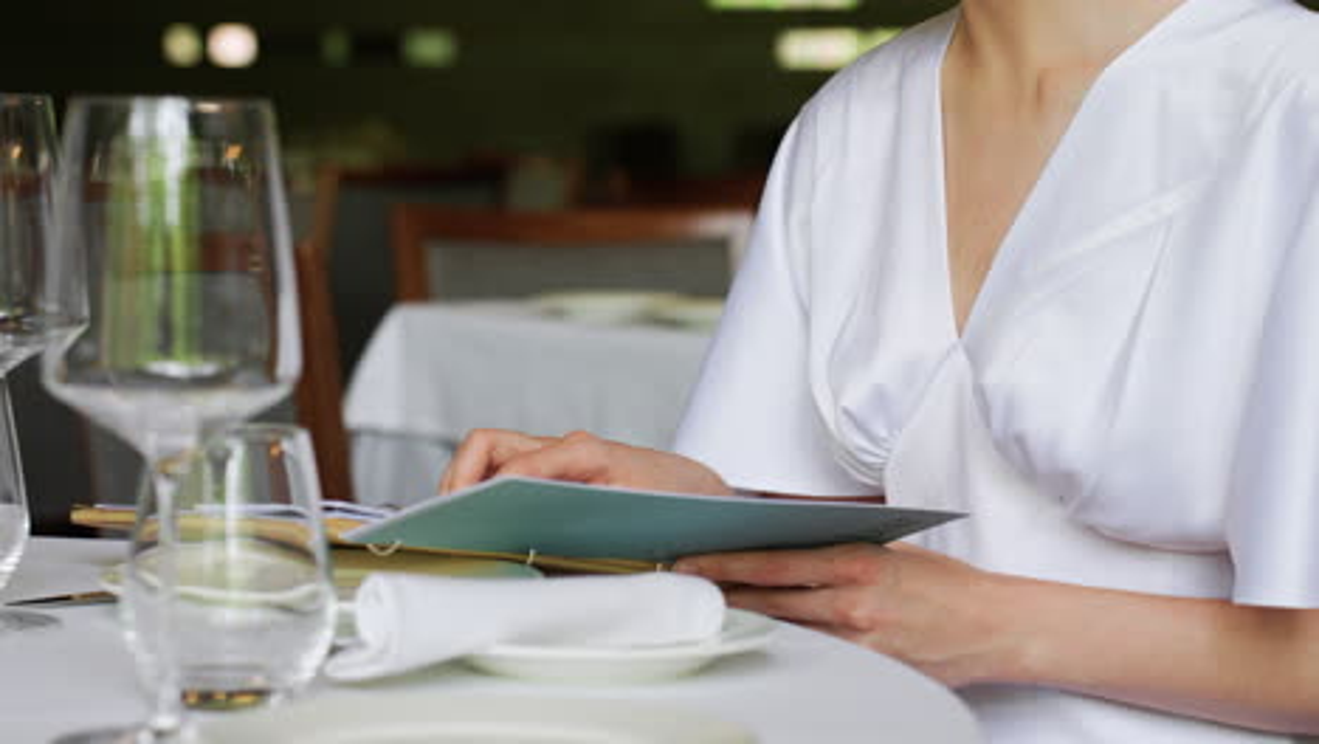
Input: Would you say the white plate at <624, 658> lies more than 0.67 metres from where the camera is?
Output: yes
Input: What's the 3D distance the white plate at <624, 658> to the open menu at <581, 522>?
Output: about 0.14 metres
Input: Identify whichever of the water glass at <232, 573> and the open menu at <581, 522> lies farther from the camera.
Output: the open menu
